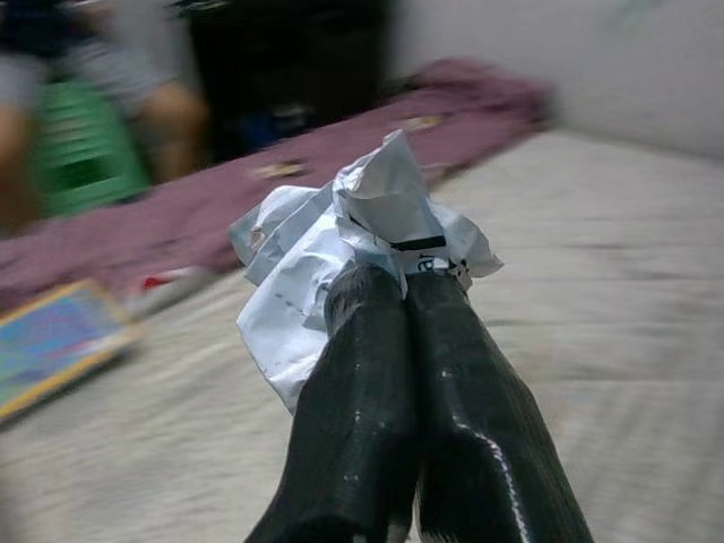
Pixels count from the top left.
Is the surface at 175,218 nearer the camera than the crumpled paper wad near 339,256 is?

no

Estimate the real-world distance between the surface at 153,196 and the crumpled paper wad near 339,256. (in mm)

943 mm

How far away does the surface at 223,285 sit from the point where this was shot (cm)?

69.9 cm

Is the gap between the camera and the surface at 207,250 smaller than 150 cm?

yes

